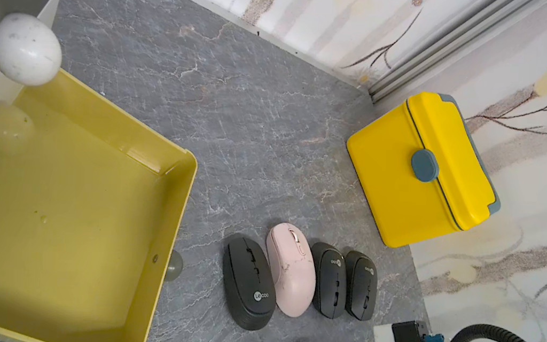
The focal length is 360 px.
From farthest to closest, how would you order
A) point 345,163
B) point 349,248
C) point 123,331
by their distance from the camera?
1. point 345,163
2. point 349,248
3. point 123,331

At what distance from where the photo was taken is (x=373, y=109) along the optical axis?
0.85 m

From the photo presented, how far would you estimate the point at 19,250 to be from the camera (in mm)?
258

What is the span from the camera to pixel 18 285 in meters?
0.25

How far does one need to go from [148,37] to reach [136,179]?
7.67 inches

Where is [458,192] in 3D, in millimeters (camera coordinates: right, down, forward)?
(276, 34, 577)

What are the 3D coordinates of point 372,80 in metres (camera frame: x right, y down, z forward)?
(0.230, -0.195, 0.912)

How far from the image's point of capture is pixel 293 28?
714 millimetres

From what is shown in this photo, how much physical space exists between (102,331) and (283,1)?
22.56 inches

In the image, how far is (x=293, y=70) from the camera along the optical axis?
2.198ft

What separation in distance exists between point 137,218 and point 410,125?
464mm

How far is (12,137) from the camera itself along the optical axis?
0.642 feet

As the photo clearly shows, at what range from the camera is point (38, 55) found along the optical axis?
0.15 m

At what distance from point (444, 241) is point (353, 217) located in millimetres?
260

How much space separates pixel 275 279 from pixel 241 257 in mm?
57

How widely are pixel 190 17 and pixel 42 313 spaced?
1.363 ft

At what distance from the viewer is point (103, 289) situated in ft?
0.96

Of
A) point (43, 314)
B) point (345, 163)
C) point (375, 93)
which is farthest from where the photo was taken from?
point (375, 93)

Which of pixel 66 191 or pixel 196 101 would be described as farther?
pixel 196 101

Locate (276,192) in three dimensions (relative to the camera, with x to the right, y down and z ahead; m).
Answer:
(0.003, 0.030, 0.514)

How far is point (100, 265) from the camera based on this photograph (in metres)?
0.30

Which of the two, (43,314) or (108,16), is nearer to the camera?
(43,314)

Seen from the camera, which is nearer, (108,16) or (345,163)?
(108,16)
